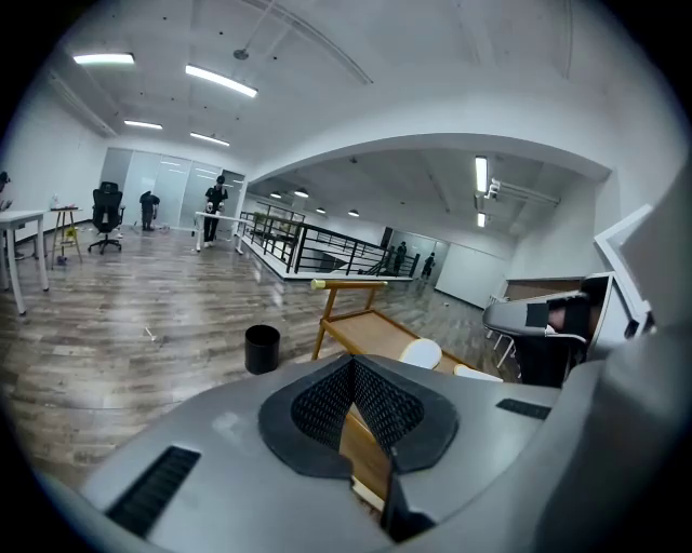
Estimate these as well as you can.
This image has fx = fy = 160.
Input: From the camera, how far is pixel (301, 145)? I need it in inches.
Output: Around 104.5 inches.
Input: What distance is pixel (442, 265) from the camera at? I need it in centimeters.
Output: Roughly 523.7 centimeters from the viewpoint.
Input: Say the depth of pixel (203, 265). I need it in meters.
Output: Pixel (203, 265) sits about 2.118 meters away.
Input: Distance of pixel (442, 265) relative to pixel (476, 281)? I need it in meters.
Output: My estimate is 1.253 meters.
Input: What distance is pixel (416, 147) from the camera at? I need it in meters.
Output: That's 1.407 meters.
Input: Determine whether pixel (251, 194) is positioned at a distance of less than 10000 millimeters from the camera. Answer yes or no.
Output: yes
